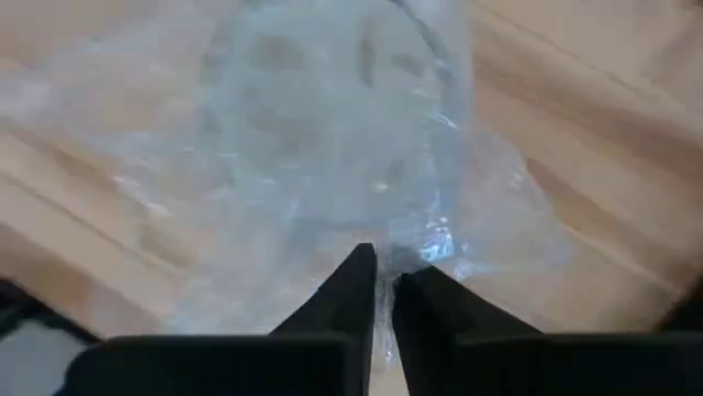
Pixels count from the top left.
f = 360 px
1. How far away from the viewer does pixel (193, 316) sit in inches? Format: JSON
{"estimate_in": 11.2}
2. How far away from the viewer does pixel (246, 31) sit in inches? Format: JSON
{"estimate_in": 8.9}
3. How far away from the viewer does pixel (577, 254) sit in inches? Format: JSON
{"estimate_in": 8.7}
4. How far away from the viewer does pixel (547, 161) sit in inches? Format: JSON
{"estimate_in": 8.3}
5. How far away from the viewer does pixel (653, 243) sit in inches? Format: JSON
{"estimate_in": 8.3}
